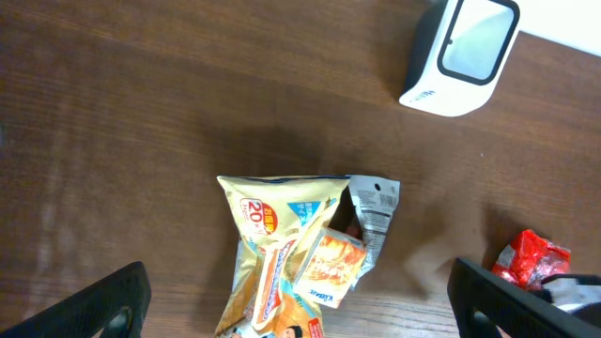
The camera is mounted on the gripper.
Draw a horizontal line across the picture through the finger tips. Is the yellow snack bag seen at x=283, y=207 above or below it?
above
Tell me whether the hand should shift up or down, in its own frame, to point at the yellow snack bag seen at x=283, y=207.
down
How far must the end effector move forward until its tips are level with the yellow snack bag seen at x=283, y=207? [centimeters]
17.0
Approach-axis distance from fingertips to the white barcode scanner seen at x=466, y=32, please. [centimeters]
27.6
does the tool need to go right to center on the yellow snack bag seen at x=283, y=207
no
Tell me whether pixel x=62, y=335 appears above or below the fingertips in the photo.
below
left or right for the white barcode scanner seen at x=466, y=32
right
